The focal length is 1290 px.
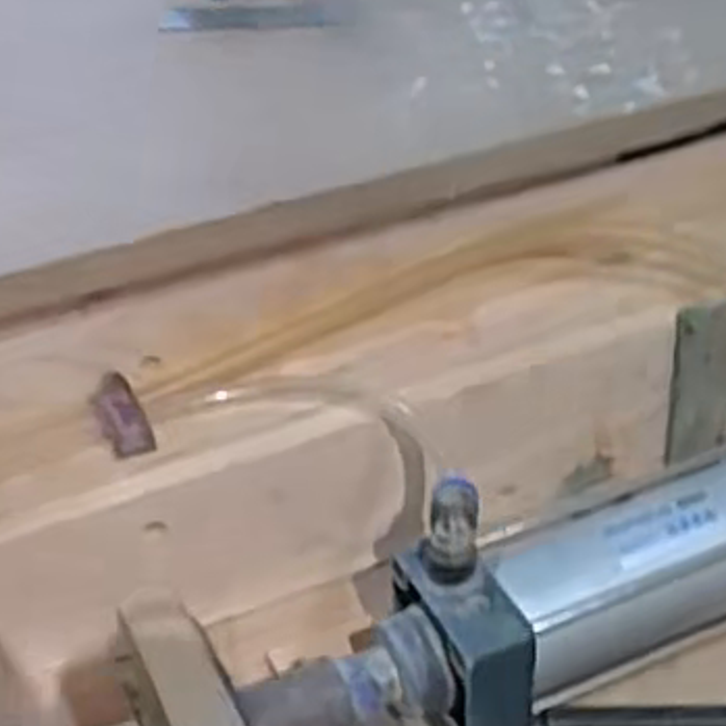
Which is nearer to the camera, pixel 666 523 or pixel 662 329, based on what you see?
pixel 666 523

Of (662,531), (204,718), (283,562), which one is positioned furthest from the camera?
(283,562)

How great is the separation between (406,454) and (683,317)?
0.14 meters

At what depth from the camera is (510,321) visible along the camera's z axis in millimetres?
571

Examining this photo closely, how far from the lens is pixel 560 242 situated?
0.58 meters

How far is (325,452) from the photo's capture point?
51.6cm

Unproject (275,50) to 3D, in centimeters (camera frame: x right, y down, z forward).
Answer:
(-4.3, -15.4, 64.9)

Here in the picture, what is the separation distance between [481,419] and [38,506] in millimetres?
186

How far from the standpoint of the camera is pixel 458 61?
0.62 m

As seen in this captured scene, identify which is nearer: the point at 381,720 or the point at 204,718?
the point at 204,718

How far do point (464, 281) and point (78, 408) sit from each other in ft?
0.58

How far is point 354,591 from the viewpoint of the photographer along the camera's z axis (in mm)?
553

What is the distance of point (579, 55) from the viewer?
62.5cm

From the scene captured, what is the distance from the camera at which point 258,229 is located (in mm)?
519

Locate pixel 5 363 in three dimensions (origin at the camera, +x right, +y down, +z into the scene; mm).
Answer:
(-139, 0, 505)

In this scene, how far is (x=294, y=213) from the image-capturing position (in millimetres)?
523

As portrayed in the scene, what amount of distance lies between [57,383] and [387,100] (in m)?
0.19

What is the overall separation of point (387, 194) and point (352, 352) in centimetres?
7.0

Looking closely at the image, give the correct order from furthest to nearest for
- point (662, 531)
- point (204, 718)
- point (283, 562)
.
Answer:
point (283, 562), point (662, 531), point (204, 718)

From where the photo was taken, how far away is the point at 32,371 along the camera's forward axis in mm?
508

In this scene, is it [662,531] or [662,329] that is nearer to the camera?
[662,531]

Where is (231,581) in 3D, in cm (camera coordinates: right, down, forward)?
(-5.4, 9.1, 53.1)

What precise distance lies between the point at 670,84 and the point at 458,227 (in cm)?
12.0
